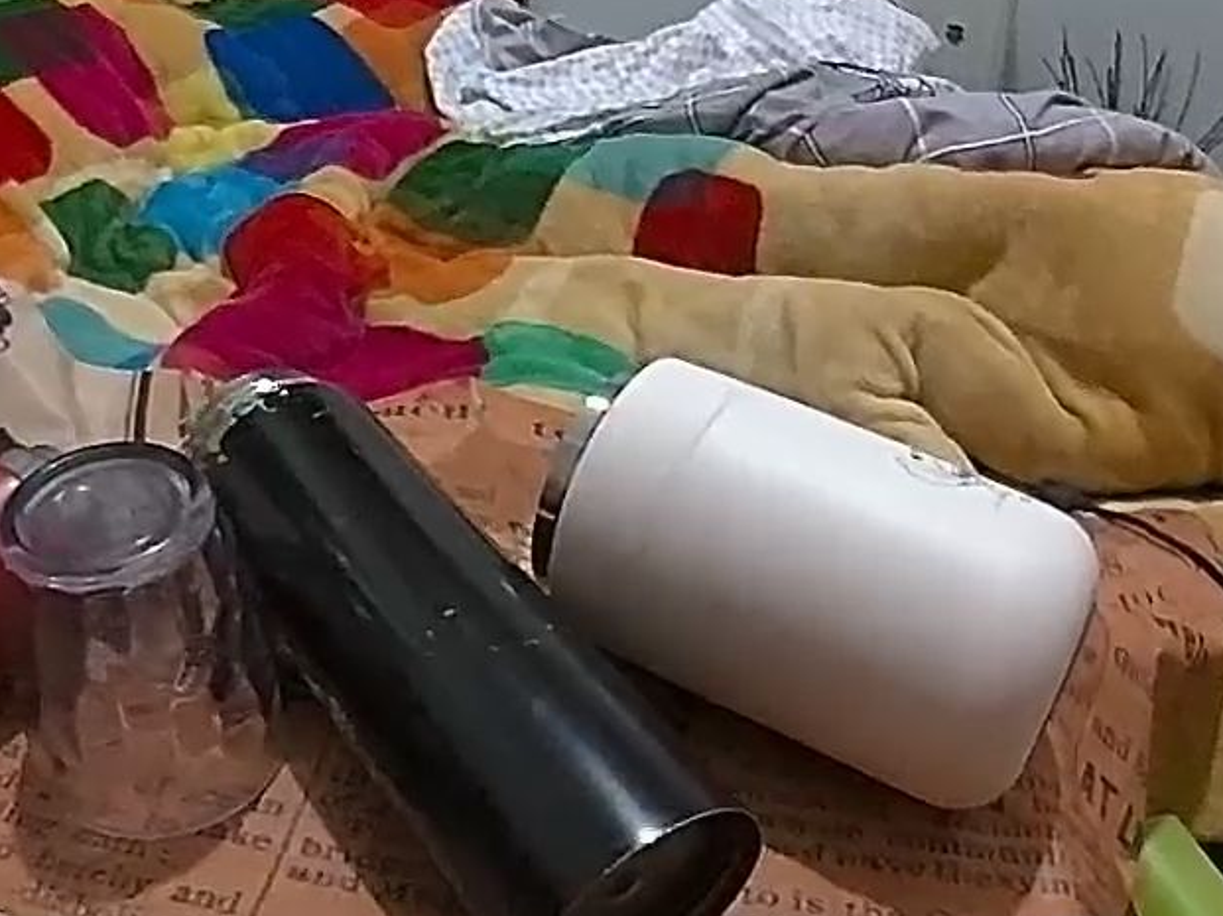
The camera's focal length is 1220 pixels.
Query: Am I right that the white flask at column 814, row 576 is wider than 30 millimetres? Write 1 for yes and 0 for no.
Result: 1
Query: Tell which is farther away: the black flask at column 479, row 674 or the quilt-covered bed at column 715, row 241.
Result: quilt-covered bed
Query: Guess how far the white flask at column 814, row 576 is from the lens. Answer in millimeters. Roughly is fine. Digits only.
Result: 280
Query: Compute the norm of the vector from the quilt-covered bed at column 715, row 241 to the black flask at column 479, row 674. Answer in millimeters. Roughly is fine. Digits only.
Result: 540
